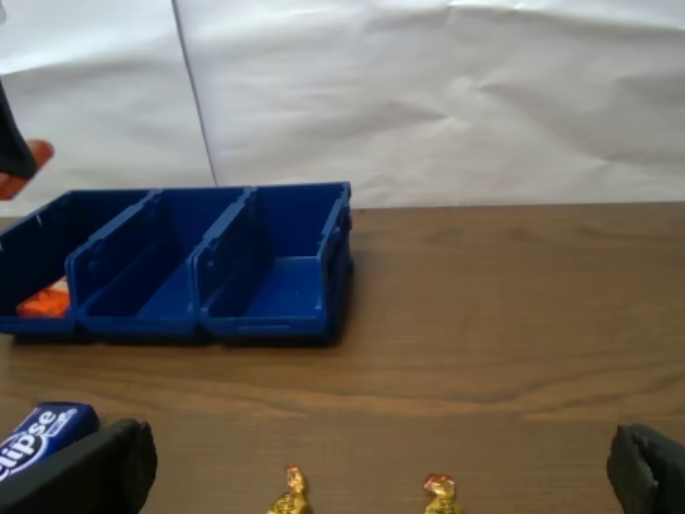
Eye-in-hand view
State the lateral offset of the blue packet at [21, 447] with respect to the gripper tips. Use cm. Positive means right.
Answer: -21.7
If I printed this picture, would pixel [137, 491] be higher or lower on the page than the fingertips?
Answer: lower
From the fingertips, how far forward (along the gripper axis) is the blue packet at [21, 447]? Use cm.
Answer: 12.6
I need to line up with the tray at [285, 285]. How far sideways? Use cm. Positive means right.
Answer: -10.3
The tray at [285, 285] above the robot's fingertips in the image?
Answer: yes
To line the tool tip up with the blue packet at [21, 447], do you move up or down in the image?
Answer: down
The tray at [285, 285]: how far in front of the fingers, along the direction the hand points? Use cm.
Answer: 33.0
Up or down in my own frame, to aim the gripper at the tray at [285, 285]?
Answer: down
